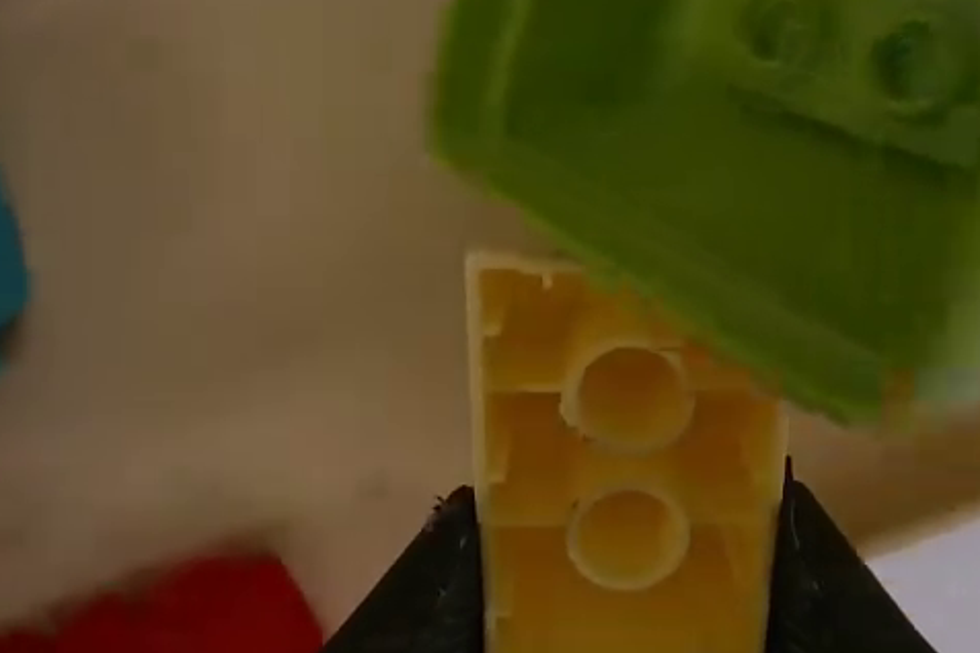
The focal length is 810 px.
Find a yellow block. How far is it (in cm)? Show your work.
Position in the image: (629, 465)
Endpoints: (475, 463), (783, 457)
Apparent size = √((783 - 475)² + (463 - 457)²) = 308 px
True size ≈ 3.3 cm
Distance from the camera = focal length × true size / apparent size = 810 × 3.3 / 308 = 8.7 cm
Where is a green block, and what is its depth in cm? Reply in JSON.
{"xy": [750, 155], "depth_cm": 8.7}
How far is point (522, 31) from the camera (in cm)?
8.9
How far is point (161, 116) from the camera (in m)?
0.11
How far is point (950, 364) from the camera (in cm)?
6.1
